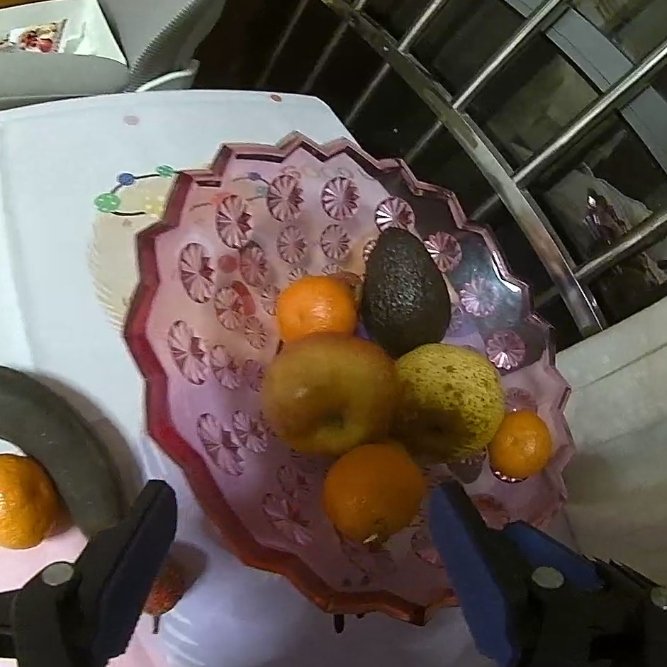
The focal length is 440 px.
Would moving the avocado leftward in the camera view bring it horizontally closer to the mandarin at pixel x=14, y=499? yes
Would the dark banana lead if the avocado and the dark banana got reeled in toward the camera together? yes
To guard the avocado against a sideways collision with the mandarin at pixel x=14, y=499, on which side of the avocado should a bumper go, right or left? left
If a curtain were drawn across the photo starting from the left edge, would the dark banana be hidden before the centre is? yes
With one ping from a sonar on the camera, would it pick up the echo off the avocado before the one off the mandarin at pixel x=14, y=499? no
Discarding the one that sits lower in the picture, which of the speckled pear or the avocado is kept? the avocado
